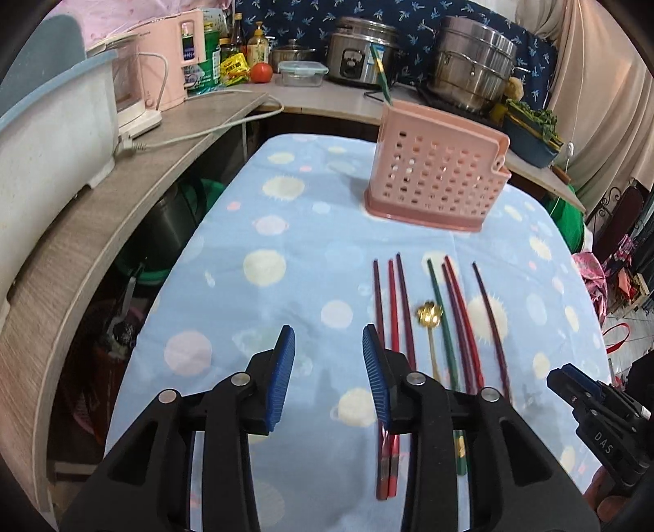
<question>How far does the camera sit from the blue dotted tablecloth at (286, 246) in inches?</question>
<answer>11.0</answer>
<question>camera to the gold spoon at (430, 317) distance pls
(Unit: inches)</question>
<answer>9.0</answer>
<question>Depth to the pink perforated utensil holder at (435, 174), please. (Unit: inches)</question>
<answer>10.5</answer>
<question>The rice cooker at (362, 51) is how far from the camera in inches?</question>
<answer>22.2</answer>
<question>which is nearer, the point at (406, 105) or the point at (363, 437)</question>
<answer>point at (363, 437)</answer>
